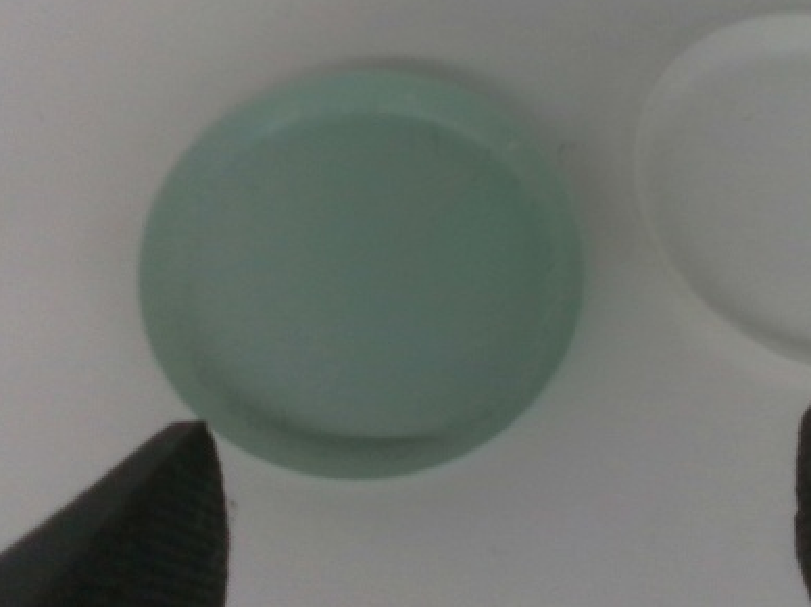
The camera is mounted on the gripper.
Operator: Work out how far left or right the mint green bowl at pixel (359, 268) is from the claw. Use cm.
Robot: 6.1 cm left
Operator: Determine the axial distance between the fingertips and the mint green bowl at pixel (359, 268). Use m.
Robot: 0.291 m
